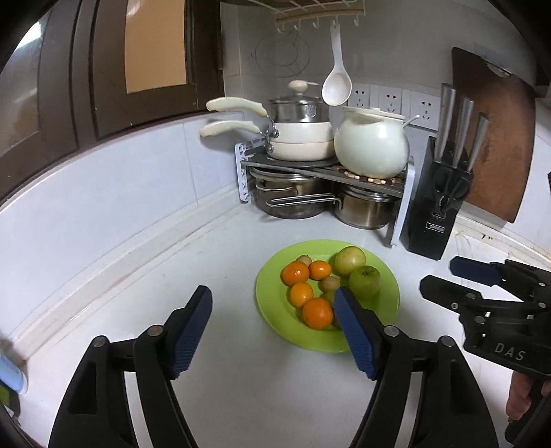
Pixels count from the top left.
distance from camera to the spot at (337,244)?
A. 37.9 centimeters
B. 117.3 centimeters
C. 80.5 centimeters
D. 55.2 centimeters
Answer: A.
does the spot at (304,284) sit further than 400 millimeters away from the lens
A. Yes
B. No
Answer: B.
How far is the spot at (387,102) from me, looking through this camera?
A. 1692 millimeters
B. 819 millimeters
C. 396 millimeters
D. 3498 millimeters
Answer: C.
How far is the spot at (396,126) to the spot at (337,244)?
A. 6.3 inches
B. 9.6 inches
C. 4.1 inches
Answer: B.
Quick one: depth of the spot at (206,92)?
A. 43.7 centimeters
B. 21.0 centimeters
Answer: A.
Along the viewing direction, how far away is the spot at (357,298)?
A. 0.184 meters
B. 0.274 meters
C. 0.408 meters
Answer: B.
